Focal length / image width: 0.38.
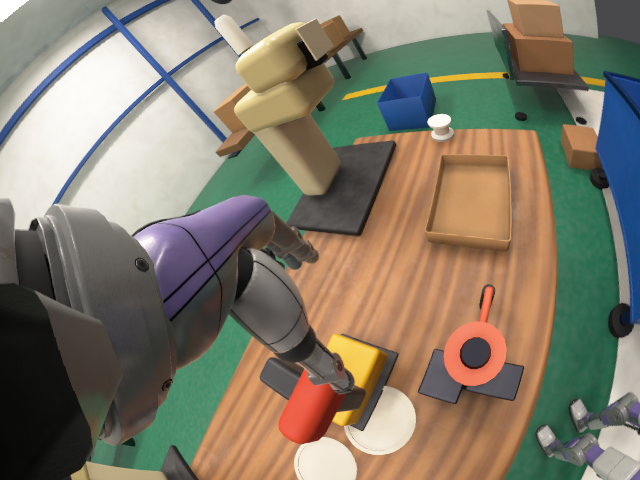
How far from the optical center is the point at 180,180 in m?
3.965

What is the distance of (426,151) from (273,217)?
83.1 cm

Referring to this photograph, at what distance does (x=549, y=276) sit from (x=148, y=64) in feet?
18.228

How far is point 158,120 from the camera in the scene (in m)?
3.398

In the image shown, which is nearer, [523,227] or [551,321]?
[551,321]

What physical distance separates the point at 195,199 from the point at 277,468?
4652 millimetres

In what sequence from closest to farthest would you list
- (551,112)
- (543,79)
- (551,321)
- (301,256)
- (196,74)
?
(301,256) → (551,321) → (543,79) → (551,112) → (196,74)

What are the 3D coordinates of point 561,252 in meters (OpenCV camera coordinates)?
(1.359, 0.070, 0.908)

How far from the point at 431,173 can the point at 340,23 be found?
5.003 m

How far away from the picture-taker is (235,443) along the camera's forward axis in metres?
0.523

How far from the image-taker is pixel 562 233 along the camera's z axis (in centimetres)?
94.5

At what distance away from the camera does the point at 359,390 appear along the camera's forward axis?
291mm

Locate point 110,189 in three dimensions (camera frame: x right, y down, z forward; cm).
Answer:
(-345.0, -83.2, 296.1)

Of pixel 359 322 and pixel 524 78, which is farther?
pixel 524 78

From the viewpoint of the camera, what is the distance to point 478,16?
2582 millimetres

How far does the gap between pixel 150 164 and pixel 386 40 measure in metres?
5.443

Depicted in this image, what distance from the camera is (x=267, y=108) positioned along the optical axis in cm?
57.3

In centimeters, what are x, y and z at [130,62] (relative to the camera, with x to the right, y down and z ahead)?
(-339.3, -317.8, 263.7)

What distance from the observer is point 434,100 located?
2162 millimetres

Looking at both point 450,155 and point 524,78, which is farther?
point 524,78

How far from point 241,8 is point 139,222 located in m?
5.589

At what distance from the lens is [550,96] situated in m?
1.397

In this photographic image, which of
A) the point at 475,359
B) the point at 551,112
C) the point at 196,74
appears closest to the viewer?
the point at 475,359
